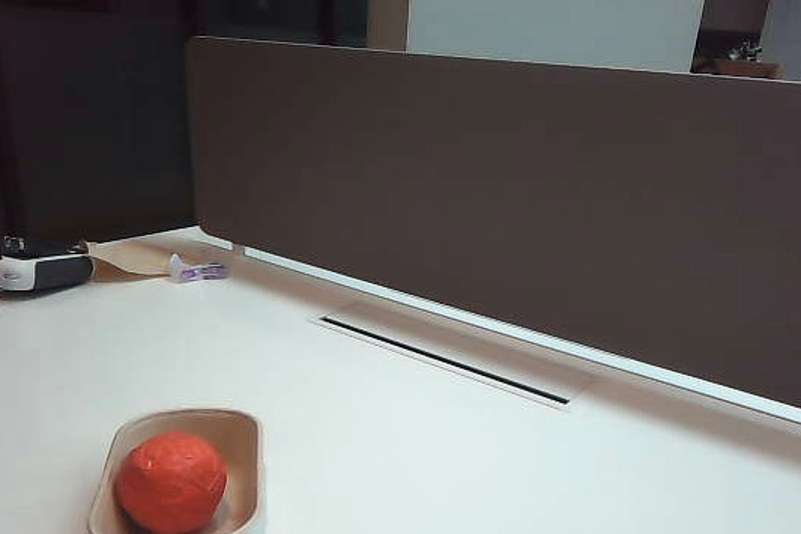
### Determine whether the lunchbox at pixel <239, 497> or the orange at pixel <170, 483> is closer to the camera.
The orange.

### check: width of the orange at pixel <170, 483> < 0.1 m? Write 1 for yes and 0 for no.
1

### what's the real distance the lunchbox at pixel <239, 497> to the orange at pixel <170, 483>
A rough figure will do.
0.09 m.

